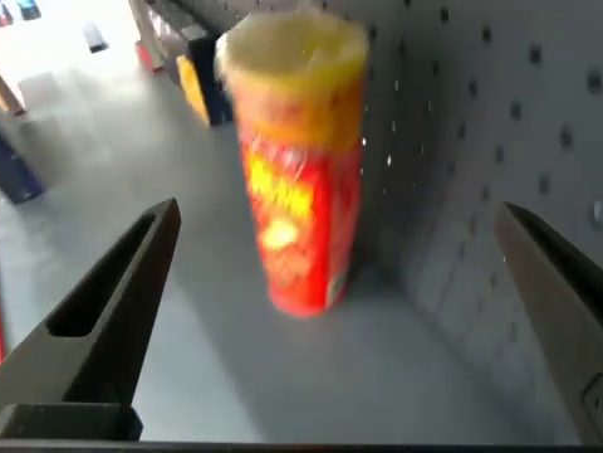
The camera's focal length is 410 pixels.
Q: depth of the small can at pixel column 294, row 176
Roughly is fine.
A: The camera is 219 mm from the small can at pixel column 294, row 176.
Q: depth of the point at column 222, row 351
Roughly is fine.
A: The camera is 317 mm from the point at column 222, row 351.
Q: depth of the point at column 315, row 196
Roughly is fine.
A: The camera is 230 mm from the point at column 315, row 196.
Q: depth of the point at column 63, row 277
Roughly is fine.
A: The camera is 368 mm from the point at column 63, row 277.
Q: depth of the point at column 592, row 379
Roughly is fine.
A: The camera is 78 mm from the point at column 592, row 379.
